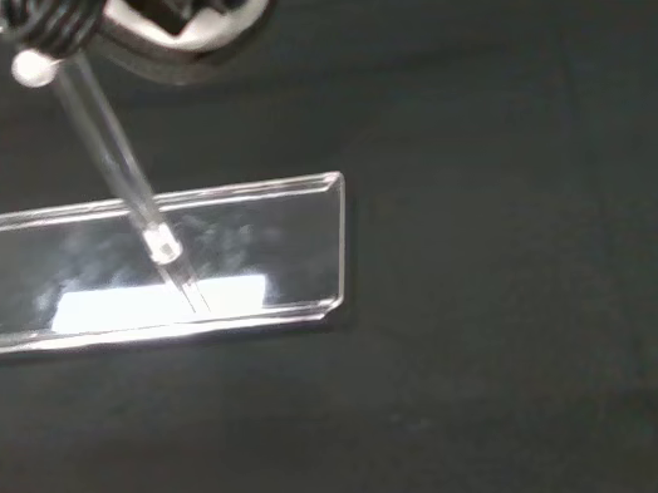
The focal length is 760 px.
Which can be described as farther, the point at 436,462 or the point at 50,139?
the point at 50,139

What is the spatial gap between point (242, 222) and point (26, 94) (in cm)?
23.9

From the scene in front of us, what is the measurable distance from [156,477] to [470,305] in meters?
0.173

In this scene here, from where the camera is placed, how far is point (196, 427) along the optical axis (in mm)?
374

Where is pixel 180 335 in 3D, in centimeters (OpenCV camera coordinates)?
(-7.9, 4.7, 40.9)

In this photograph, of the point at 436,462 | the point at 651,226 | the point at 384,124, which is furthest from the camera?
the point at 384,124

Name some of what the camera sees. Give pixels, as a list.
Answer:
- thin clear rod (128, 191)

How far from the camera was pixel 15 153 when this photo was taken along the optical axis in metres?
0.539

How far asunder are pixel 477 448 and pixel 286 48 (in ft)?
1.091

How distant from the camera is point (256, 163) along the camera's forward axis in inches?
19.06

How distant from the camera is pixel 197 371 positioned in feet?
1.291

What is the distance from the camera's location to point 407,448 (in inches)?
13.56

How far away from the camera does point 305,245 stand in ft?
1.415

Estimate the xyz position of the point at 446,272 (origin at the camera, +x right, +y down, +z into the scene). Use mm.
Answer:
(62, 14, 401)

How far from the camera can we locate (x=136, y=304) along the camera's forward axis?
1.404ft

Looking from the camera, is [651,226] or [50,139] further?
[50,139]

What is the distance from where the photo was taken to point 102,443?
1.243 ft

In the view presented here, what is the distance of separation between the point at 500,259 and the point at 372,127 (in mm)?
133
